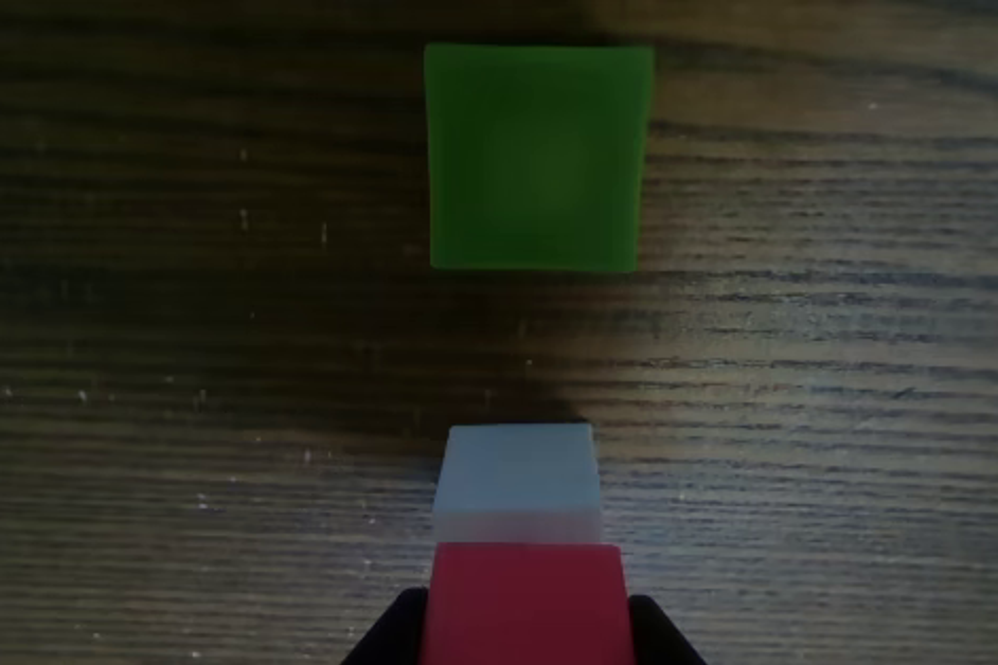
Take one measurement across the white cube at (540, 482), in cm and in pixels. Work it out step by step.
Real size ≈ 2.5 cm
Endpoints: (437, 482), (598, 482)
Size in the image = 598 - 437 = 161 px
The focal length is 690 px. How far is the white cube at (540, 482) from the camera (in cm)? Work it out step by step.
Distance from the camera = focal length · real size / size in the image = 690 · 2.5 / 161 = 10.7 cm
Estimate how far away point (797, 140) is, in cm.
10.4
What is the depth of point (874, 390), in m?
0.121
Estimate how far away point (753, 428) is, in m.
0.125
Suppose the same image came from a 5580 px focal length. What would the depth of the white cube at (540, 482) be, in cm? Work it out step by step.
Distance from the camera = focal length · real size / size in the image = 5580 · 2.5 / 161 = 86.6 cm
